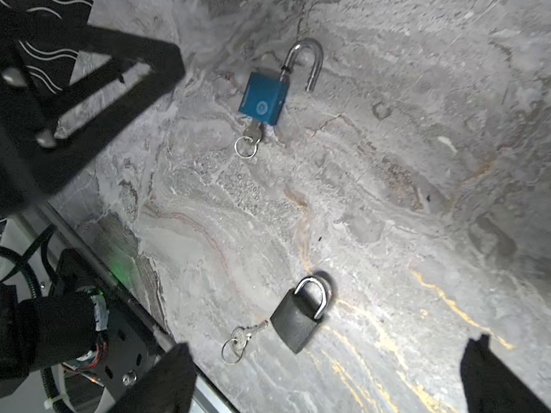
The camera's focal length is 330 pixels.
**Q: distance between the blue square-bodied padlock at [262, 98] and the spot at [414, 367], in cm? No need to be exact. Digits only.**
21

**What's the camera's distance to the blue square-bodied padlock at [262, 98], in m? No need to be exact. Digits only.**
0.26

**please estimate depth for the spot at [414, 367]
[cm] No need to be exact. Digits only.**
20

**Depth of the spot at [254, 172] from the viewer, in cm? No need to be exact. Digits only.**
29

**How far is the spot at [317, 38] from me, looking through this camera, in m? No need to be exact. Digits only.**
0.25

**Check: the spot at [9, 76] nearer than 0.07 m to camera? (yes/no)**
No.

